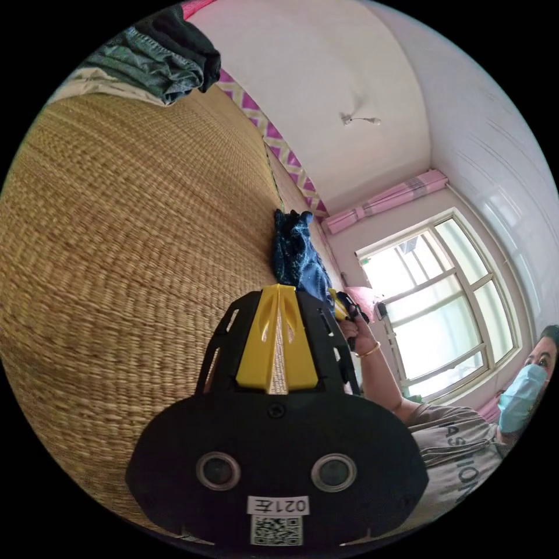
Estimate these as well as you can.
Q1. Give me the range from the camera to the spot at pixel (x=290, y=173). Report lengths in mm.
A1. 1482 mm

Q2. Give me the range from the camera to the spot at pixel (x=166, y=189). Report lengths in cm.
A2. 14.9 cm

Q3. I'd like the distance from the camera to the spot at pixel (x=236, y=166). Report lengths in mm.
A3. 341 mm

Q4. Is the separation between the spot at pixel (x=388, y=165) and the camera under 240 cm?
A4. yep

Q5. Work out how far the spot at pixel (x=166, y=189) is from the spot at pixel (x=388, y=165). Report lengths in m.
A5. 2.290 m

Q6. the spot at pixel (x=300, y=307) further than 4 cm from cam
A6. yep

